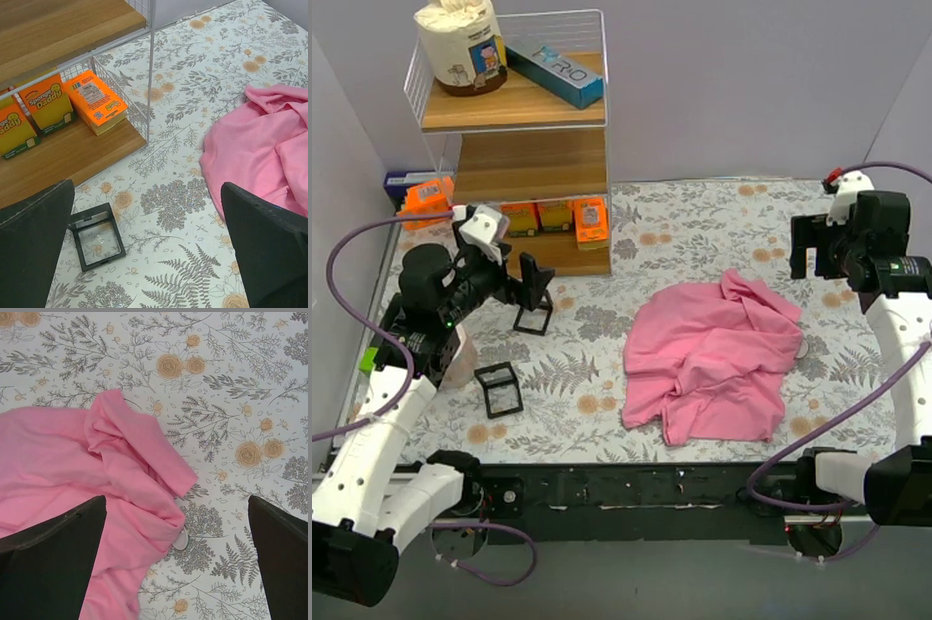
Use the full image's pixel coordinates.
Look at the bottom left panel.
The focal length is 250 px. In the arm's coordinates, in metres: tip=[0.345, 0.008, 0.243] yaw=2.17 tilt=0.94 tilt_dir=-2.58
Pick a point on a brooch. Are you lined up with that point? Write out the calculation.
Brooch: at (182, 539)
Where the gripper would land if it went straight down: (170, 492)
Gap right in the picture ≈ 0.018 m
Gap up in the picture ≈ -0.069 m
Picture right, in the arm's axes = (cos(yaw), sin(yaw)) = (cos(2.17), sin(2.17)) = (-0.564, 0.826)
Picture up, in the arm's axes = (-sin(yaw), cos(yaw)) = (-0.826, -0.564)
Move = gap right × picture right + gap up × picture up = 0.018 × (-0.564, 0.826) + (-0.069) × (-0.826, -0.564) = (0.047, 0.054) m
Target = tip + move = (0.345, 0.008) + (0.047, 0.054) = (0.392, 0.062) m
Length of the move = √(0.047² + 0.054²) = 0.072 m
Lined up (within 0.02 m)? 0.072 ≥ 0.02, so no
